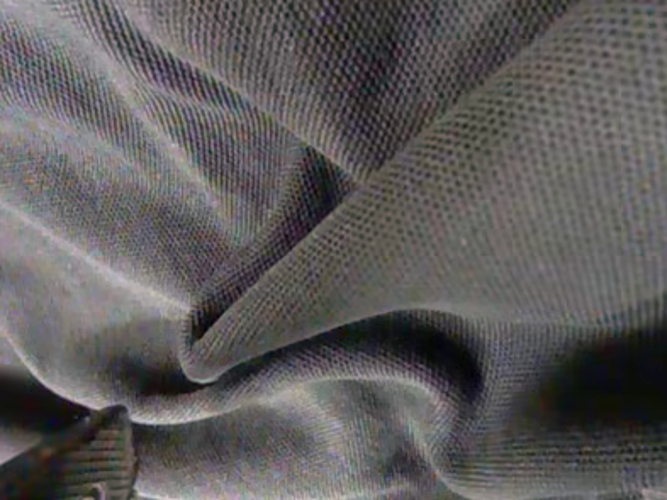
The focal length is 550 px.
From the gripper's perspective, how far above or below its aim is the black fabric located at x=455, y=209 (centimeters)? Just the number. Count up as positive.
4.3
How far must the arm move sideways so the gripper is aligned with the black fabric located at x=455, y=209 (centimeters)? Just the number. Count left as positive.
-0.8
